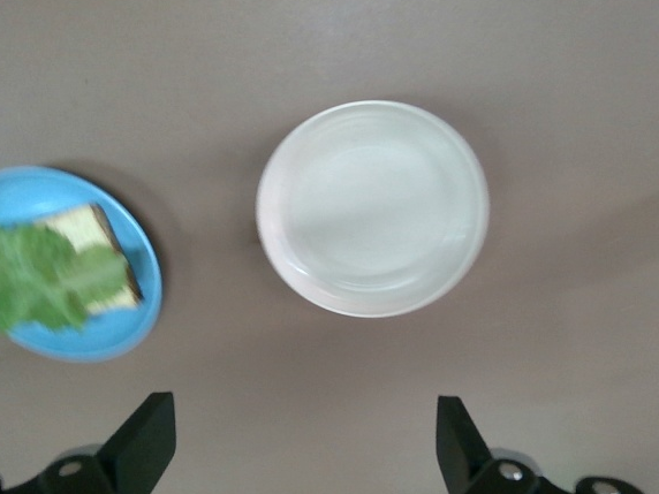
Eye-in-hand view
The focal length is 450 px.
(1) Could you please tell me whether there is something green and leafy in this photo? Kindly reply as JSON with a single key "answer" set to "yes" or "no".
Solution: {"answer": "yes"}
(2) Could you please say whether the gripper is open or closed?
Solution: It is open.
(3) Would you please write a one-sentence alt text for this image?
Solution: An empty white plate sits beside a blue plate holding bread and a green leaf, with two black gripper fingers at the bottom edge.
(4) Which sits closer to the camera, the spot at pixel (x=174, y=221) or the spot at pixel (x=308, y=0), in this frame?
Solution: the spot at pixel (x=308, y=0)
